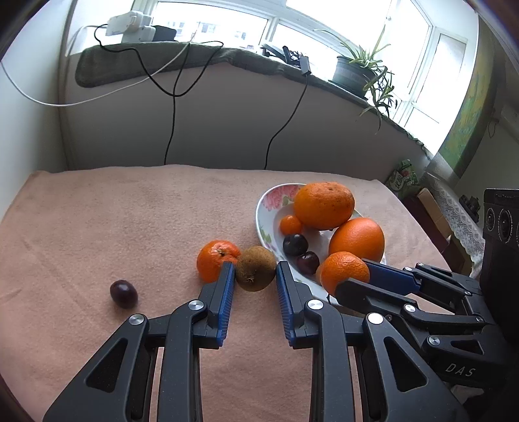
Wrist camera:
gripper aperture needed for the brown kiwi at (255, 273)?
1.0 inches

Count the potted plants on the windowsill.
One

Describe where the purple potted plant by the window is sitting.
The potted plant is green, not purple, and it sits on the windowsill.

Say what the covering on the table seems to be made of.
Fabric

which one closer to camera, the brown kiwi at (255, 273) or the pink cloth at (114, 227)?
The brown kiwi

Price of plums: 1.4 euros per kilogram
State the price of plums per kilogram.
Plums cost 1.4 euros per kilogram.

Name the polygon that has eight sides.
An octagon

